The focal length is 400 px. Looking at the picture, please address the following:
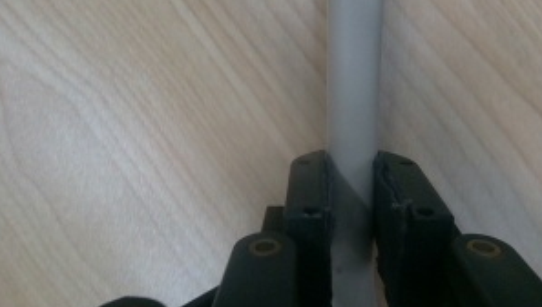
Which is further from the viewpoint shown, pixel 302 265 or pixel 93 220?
pixel 93 220

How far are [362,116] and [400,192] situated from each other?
2.1cm

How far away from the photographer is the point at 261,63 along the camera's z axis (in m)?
0.12

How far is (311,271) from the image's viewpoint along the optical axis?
2.96 inches

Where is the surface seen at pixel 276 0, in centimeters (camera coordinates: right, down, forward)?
(0.2, -4.8, 12.7)

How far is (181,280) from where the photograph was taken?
4.61 inches

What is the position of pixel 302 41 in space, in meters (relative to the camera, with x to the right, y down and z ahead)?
(0.010, -0.035, 0.125)

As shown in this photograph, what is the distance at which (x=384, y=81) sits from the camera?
0.403ft

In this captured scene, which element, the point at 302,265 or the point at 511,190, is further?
the point at 511,190

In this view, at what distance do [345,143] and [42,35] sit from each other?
9.8 cm

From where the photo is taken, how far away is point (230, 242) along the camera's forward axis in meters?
0.12

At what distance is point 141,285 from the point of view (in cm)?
11.7

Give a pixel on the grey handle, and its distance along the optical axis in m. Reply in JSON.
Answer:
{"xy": [354, 86], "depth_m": 0.091}

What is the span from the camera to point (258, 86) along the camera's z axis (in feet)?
0.41

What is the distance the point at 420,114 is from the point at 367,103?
1.51 inches

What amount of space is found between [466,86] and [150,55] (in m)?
0.10

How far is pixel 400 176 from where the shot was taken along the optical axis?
8.5 cm

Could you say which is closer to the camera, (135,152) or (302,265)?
(302,265)
